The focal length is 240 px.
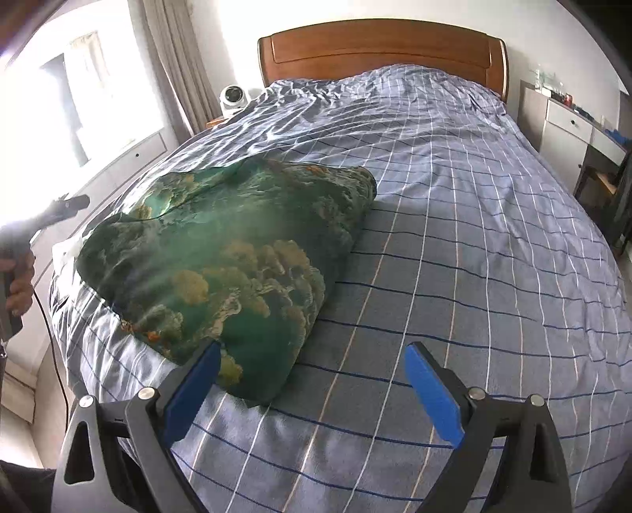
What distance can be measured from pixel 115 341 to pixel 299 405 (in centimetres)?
31.2

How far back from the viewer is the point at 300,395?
188 mm

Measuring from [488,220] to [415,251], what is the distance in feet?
0.496

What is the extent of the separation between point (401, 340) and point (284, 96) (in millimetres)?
1526

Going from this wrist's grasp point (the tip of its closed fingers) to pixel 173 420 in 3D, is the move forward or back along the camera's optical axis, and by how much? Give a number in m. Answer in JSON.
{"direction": "back", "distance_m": 0.069}

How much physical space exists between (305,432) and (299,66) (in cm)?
204.5

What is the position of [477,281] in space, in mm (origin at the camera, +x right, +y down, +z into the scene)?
(199, 10, 240)

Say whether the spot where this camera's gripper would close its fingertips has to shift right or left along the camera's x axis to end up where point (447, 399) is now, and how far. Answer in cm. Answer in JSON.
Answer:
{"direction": "right", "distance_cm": 4.6}

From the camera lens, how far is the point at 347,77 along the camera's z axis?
1.278m

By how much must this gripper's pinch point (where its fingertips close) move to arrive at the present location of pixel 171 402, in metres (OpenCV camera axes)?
(-0.047, 0.007, -0.066)

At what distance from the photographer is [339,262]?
259 mm

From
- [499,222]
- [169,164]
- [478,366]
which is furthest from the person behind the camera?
[169,164]

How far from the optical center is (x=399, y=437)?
14.8 cm

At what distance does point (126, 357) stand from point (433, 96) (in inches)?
60.23

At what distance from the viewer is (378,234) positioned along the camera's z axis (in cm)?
31.6

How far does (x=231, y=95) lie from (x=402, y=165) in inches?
78.79

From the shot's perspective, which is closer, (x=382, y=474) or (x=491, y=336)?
(x=382, y=474)

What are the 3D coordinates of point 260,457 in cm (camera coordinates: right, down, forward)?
(-4.1, 15.3, 15.6)

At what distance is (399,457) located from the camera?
0.449 ft

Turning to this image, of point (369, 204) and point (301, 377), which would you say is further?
point (369, 204)

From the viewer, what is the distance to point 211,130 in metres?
0.999

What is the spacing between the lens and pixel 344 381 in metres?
0.191

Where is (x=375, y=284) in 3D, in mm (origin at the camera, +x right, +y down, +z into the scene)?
(71, 12, 259)

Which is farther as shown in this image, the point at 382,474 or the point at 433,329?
the point at 433,329

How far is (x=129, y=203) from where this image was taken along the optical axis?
0.598 metres

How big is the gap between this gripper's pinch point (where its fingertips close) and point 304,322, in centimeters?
7.5

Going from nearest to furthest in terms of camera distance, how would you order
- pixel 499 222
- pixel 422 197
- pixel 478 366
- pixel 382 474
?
pixel 382 474 → pixel 478 366 → pixel 499 222 → pixel 422 197
